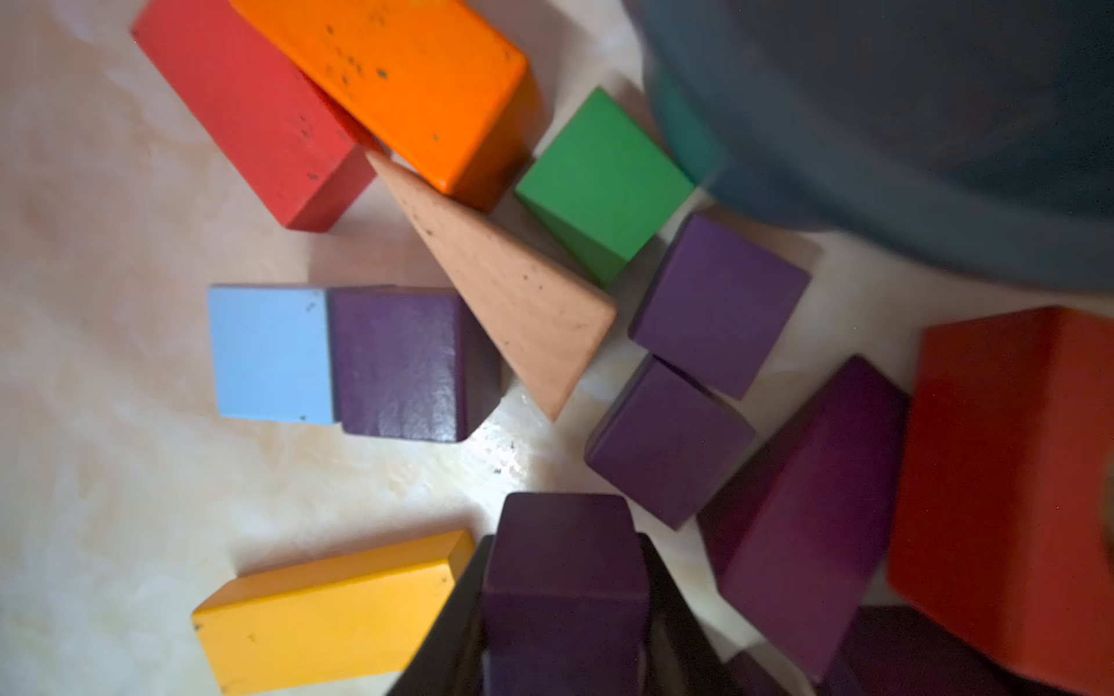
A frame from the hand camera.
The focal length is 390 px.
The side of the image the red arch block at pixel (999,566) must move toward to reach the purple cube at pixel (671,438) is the left.
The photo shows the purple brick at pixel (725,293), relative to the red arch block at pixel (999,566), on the left.
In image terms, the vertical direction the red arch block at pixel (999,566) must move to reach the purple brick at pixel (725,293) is up.
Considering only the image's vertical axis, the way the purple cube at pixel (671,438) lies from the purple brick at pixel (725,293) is down.
